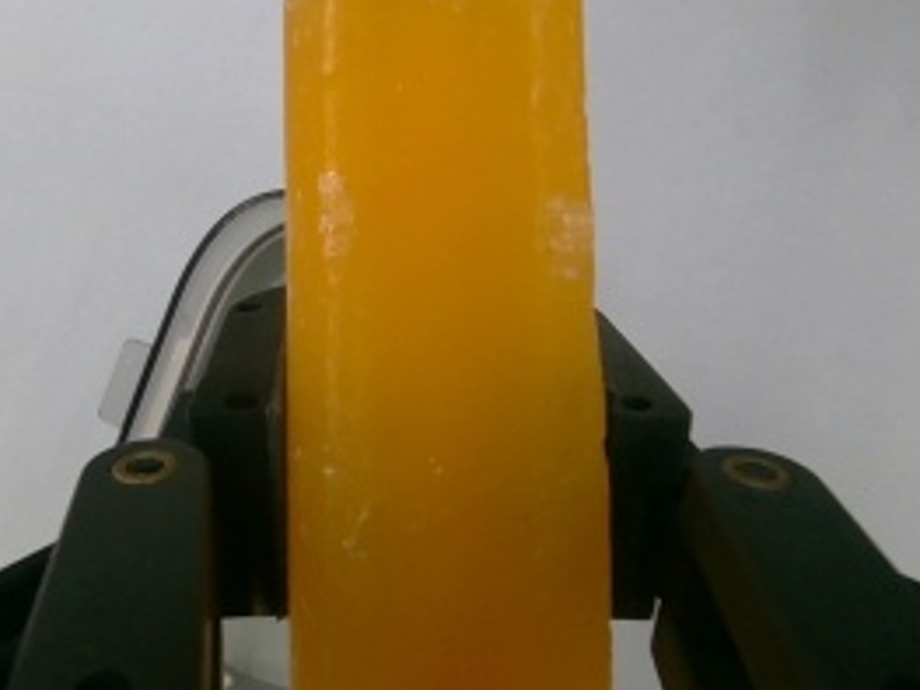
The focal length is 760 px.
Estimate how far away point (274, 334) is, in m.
0.10
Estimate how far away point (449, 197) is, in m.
0.08
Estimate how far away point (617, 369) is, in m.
0.09
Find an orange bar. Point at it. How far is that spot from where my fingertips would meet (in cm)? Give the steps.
Where the fingertips would meet: pixel (390, 338), depth ≈ 10.8 cm
Orange bar: pixel (446, 380), depth ≈ 7.7 cm
Forward = object depth - fingertip depth = 7.7 - 10.8 = -3.1 cm
Right of the fingertips ≈ 0.4 cm
Down from the fingertips ≈ 0.5 cm
Distance = sqrt(forward^2 + right^2 + down^2) = sqrt((-3.1)^2 + 0.4^2 + 0.5^2) = 3.2 cm
